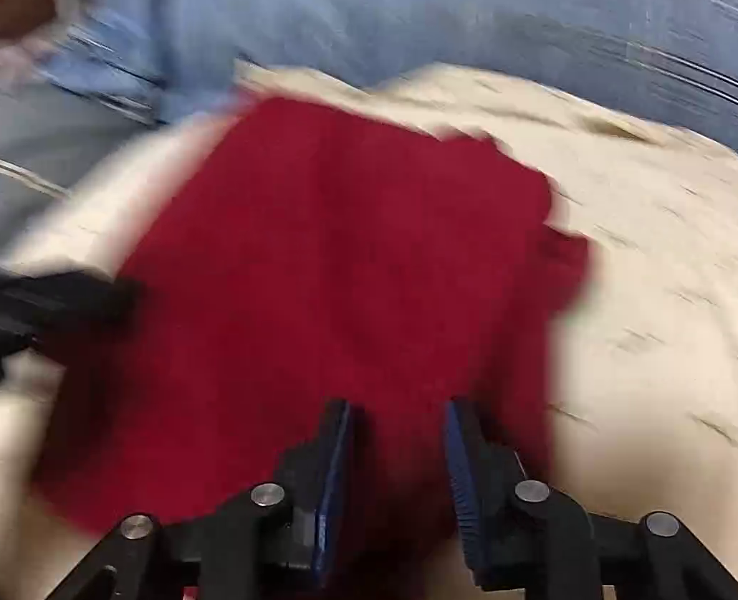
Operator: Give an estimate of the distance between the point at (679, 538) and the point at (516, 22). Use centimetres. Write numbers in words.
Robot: Thirty-seven centimetres
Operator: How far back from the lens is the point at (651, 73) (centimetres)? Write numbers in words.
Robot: Twenty-seven centimetres
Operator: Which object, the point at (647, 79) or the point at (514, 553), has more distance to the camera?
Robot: The point at (647, 79)
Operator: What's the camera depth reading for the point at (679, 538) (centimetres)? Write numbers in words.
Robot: Six centimetres
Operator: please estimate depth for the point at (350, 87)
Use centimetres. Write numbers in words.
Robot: Thirty-nine centimetres
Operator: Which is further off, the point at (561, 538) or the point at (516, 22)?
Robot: The point at (516, 22)
